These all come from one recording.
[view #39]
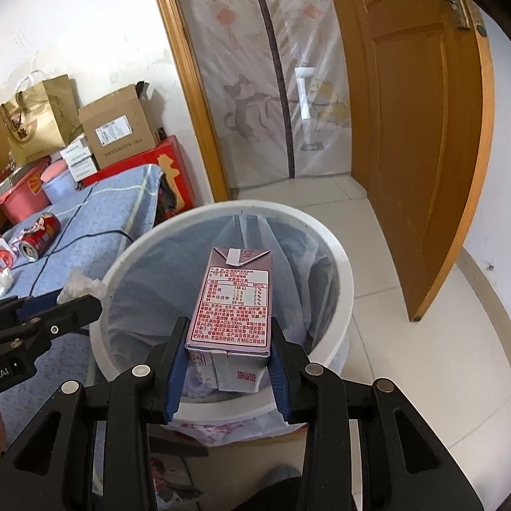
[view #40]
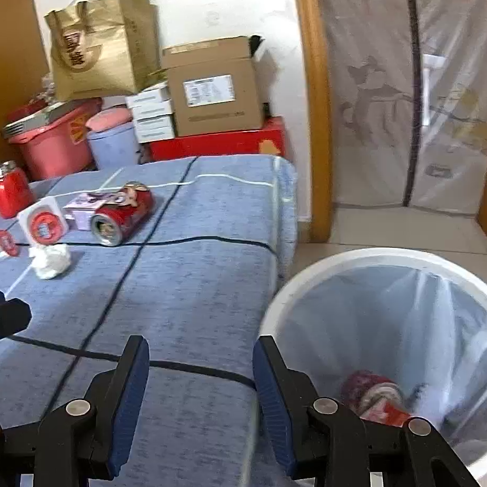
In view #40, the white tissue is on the left.
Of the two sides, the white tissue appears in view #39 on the left.
